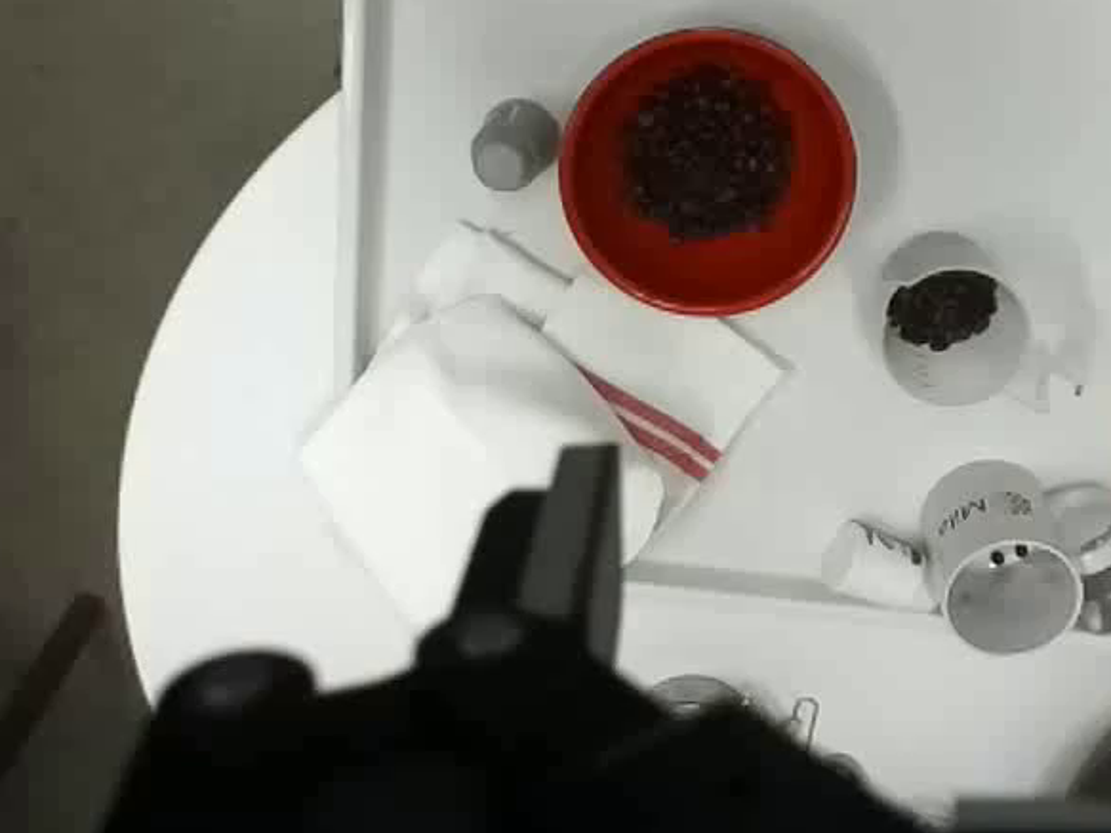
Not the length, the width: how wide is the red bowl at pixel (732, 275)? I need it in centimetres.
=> 16.9 cm.
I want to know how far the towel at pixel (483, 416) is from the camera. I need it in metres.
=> 0.818 m.
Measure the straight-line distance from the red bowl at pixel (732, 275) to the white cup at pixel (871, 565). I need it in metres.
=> 0.216 m.
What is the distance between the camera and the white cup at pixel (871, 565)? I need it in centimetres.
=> 89.8 cm.
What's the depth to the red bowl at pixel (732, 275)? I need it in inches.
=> 32.5 in.
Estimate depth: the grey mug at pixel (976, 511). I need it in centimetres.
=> 86.7 cm.
